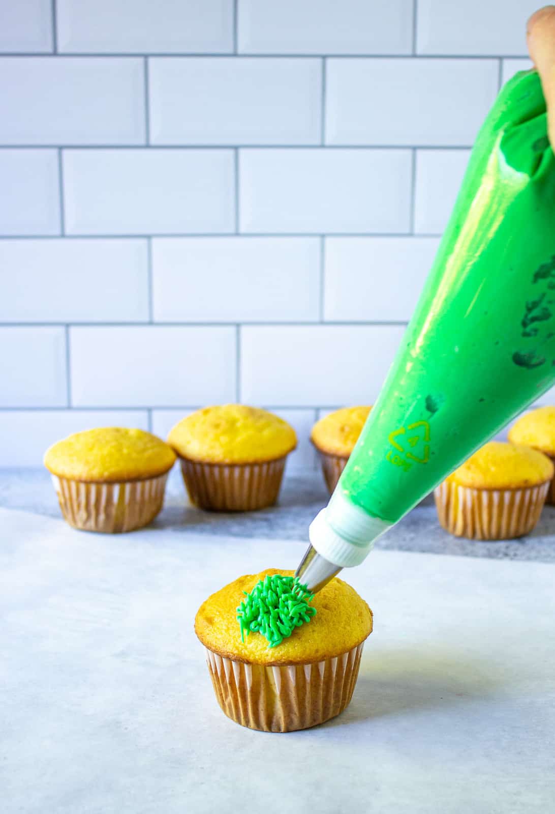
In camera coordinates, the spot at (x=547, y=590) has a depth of 72.5 centimeters.
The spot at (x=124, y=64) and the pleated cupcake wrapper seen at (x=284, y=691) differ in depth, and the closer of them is the pleated cupcake wrapper seen at (x=284, y=691).
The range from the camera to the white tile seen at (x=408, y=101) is 89.7 centimeters.
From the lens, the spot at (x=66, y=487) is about 81.2 centimeters away.
